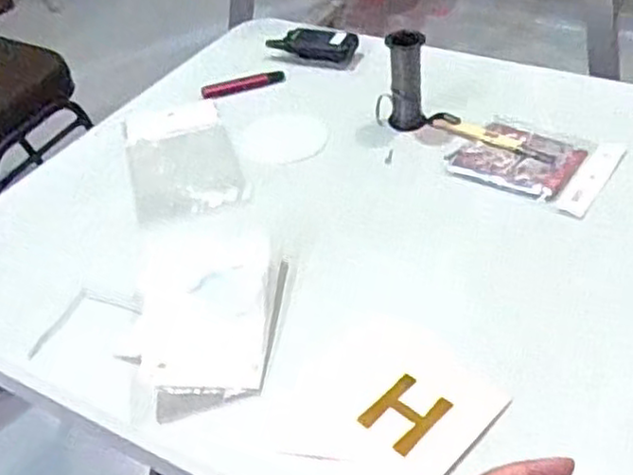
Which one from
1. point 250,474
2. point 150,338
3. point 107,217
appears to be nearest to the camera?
point 250,474

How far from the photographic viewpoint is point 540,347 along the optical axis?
652 mm

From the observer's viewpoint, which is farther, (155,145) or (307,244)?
(155,145)

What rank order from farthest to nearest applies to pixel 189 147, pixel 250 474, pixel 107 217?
pixel 189 147 > pixel 107 217 > pixel 250 474

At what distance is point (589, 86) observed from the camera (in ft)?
3.170

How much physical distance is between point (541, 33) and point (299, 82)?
6.106 feet

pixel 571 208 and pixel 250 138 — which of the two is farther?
pixel 250 138

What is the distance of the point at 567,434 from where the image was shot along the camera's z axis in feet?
1.899

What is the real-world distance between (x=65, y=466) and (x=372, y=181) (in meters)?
0.957

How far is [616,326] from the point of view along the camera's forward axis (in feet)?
2.164

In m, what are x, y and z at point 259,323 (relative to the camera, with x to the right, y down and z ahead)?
(-0.053, 0.081, 0.679)

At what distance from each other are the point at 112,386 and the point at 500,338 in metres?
0.365

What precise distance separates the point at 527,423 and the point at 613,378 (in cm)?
9.1

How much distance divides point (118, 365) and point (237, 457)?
16.9cm

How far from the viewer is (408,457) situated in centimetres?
58.0

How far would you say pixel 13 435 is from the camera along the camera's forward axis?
1.504 meters

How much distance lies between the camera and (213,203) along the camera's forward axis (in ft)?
2.785

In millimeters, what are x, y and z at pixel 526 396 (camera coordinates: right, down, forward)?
(181, 137, 611)

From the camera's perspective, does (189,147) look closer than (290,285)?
No

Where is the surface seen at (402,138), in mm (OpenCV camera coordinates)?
(110, -126, 913)

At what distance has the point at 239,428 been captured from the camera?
0.624 meters

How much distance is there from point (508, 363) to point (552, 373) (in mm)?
38

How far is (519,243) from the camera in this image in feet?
2.471
